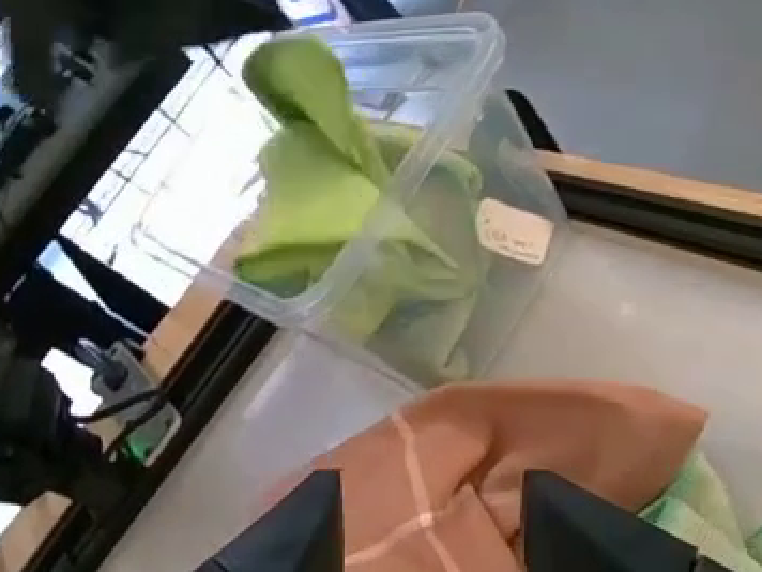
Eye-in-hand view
- end-effector offset to the peak seen at 315,110: 4.2 cm left, then 6.0 cm up, then 30.0 cm forward.
